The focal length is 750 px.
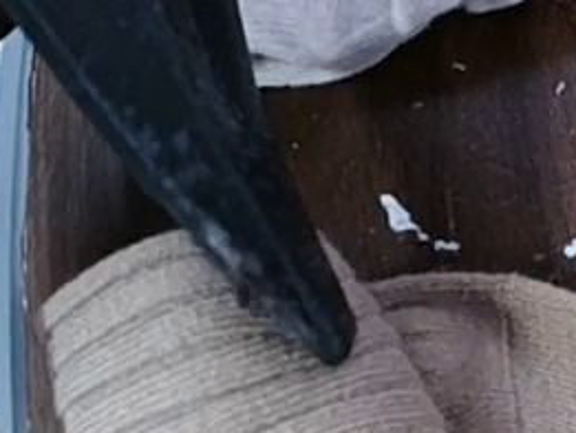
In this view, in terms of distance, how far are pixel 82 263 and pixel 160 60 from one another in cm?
9.1

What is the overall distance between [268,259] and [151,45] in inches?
0.88

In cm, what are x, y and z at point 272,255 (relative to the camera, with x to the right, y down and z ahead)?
(-0.1, 0.4, 7.0)

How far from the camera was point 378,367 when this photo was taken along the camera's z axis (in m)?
0.086

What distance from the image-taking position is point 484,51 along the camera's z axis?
0.114 metres

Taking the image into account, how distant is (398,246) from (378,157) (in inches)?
0.60

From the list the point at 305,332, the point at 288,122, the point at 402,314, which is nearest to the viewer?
the point at 305,332

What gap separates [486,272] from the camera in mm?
104

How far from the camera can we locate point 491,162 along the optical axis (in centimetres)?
10.8

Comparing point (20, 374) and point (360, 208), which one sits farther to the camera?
point (20, 374)

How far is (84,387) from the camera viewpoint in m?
0.093

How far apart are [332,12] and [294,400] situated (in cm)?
6.7

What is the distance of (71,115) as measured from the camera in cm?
16.1

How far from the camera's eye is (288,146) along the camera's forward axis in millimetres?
128

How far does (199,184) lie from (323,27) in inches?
2.46

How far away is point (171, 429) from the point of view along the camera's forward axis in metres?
0.085

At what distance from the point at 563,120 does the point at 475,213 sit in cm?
1.9

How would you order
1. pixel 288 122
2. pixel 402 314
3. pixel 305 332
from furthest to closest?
pixel 288 122 → pixel 402 314 → pixel 305 332

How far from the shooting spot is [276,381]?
0.276ft

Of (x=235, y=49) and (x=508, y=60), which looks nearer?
(x=235, y=49)

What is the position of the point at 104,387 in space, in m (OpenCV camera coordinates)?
(-0.023, 0.022, 0.092)

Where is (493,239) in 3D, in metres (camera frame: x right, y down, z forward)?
(0.029, 0.003, 0.105)

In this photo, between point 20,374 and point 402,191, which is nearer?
point 402,191
